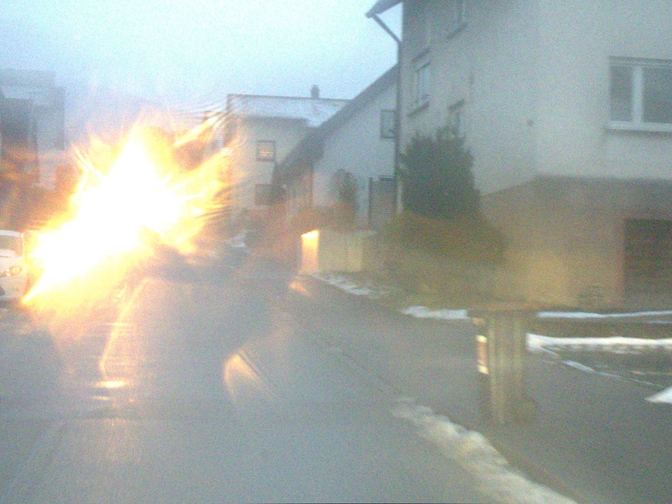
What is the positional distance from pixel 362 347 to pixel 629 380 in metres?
5.05

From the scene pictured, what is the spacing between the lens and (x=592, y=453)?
9811 millimetres

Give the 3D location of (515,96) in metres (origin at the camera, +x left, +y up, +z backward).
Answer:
(-3.59, 3.09, -28.73)

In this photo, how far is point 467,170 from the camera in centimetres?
2670

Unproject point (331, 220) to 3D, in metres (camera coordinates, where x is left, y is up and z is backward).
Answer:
(0.17, 1.13, -51.93)

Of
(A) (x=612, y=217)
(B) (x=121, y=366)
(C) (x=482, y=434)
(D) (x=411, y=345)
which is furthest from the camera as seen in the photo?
(A) (x=612, y=217)

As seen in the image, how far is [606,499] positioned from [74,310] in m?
19.4

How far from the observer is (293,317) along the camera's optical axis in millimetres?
25602

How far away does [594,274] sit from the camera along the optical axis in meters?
26.3

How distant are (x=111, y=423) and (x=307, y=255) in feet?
125

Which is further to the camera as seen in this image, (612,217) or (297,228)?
(297,228)

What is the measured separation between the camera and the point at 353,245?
43311mm

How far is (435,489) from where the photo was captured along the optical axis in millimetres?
8888

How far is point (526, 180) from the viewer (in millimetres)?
27947

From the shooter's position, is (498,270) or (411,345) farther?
(498,270)

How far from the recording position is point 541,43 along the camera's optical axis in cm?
2685

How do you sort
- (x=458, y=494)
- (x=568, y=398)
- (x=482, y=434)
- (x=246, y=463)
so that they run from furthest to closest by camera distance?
(x=568, y=398) > (x=482, y=434) > (x=246, y=463) > (x=458, y=494)

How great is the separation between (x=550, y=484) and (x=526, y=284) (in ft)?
61.0

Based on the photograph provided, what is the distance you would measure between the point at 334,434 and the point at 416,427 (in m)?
0.86

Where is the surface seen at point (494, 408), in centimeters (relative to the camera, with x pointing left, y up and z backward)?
(-123, -121, -1118)

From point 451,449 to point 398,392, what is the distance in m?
3.69

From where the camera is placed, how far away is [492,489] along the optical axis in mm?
8863

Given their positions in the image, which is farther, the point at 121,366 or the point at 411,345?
the point at 411,345
